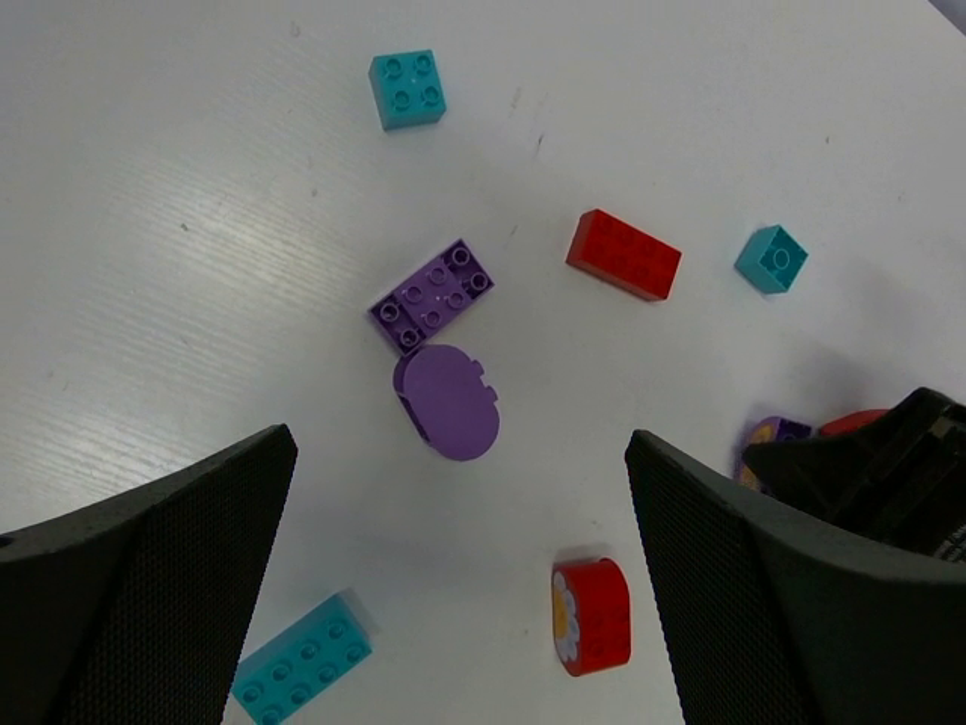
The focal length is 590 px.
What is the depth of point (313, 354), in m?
0.306
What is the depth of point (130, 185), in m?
0.276
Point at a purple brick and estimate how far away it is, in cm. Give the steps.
Pixel: (450, 283)
Opposite edges: (385, 334), (478, 261)
Size in pixels = sqrt((478 - 385)**2 + (334 - 261)**2) = 118 px
Real size ~ 6.2 cm
Distance from the camera = focal length * real size / size in pixels = 590 * 6.2 / 118 = 31.0 cm
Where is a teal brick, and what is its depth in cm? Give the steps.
Pixel: (773, 257)
Opposite edges: (749, 239), (793, 282)
Size in pixels = sqrt((793 - 749)**2 + (282 - 239)**2) = 62 px
Real size ~ 4.0 cm
Distance from the camera = focal length * real size / size in pixels = 590 * 4.0 / 62 = 38.1 cm
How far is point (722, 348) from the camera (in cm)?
38.7
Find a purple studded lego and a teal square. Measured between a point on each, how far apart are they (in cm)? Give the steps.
Purple studded lego: at (444, 393), depth ~ 29.9 cm
Teal square: at (408, 86), depth ~ 29.8 cm
Gap across the image ~ 15.6 cm
Depth gap = 29.9 - 29.8 = 0.1 cm
Straight-line distance = sqrt(gap across the image**2 + depth gap**2) = sqrt(15.6**2 + 0.1**2) = 15.6 cm
